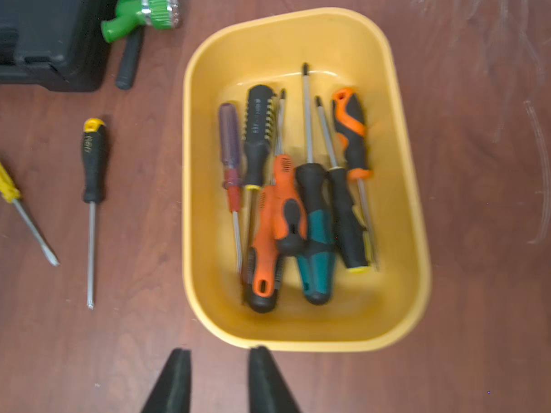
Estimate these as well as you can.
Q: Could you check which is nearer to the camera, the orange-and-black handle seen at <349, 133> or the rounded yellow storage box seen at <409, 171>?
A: That's the rounded yellow storage box.
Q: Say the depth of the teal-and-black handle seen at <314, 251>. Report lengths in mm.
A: It's roughly 251 mm from the lens.
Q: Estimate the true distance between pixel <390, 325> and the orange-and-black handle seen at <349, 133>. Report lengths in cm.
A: ~14.6 cm
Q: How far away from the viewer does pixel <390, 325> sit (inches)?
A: That's 8.6 in.
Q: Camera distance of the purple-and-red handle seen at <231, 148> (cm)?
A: Around 28.6 cm.
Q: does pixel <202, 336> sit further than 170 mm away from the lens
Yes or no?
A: Yes.
